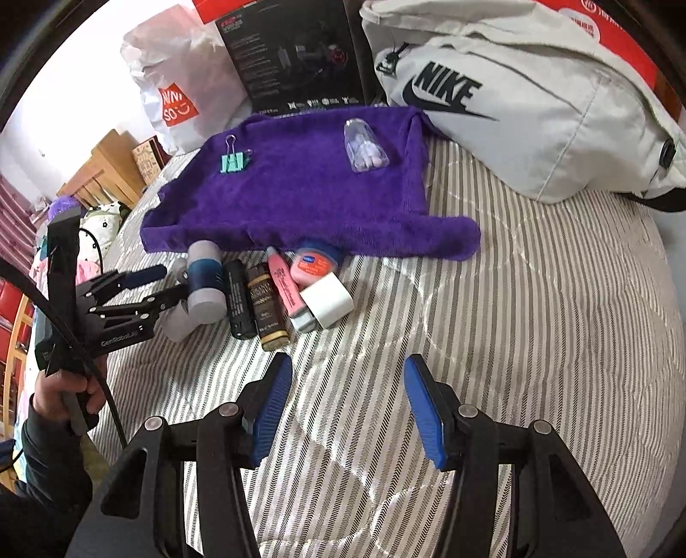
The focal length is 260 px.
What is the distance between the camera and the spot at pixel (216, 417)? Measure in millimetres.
69
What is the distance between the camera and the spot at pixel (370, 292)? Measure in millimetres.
202
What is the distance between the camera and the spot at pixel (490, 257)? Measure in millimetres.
195
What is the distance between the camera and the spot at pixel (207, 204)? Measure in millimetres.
297
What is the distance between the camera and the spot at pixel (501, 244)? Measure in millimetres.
197
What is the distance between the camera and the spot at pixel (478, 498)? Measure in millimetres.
41
